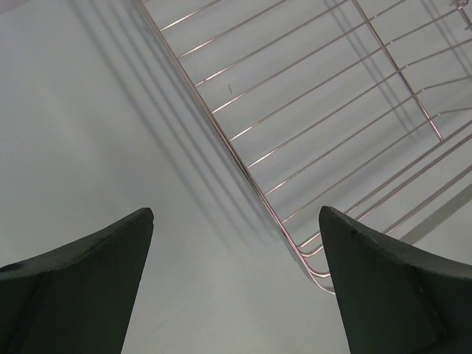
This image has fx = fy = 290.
**Question:** How far must the jaws travel forward to reach the level of the dish rack @ (336, 102)?
**Answer:** about 18 cm

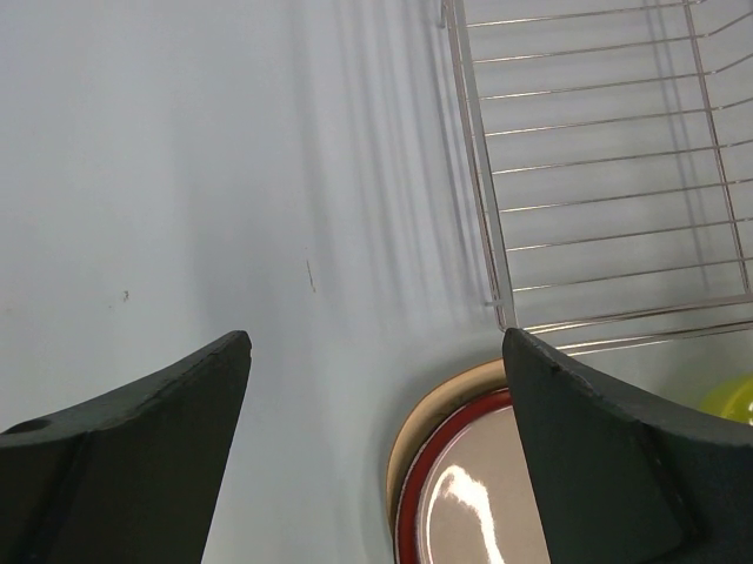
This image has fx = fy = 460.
**Question:** How far must the jaws travel forward to reach the level of the dish rack @ (607, 108)?
**Answer:** about 27 cm

